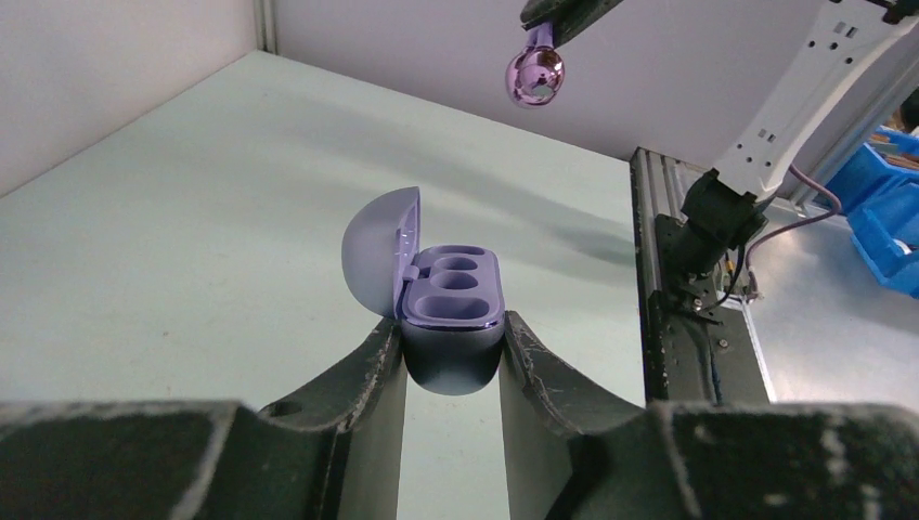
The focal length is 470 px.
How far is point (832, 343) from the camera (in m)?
0.59
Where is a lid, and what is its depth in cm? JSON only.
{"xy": [380, 233], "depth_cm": 12.6}
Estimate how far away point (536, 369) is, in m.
0.09
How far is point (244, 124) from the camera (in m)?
0.67
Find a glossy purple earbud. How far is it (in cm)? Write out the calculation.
Position in the image: (534, 76)
Edges: (507, 76), (560, 59)
Apparent span = sqrt((560 - 507)^2 + (76 - 59)^2) = 56 px
True span ≈ 1.6 cm
Distance from the camera = focal length * true span / apparent span = 470 * 1.6 / 56 = 13.4 cm
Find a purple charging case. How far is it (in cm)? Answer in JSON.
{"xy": [431, 287], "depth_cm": 12.4}
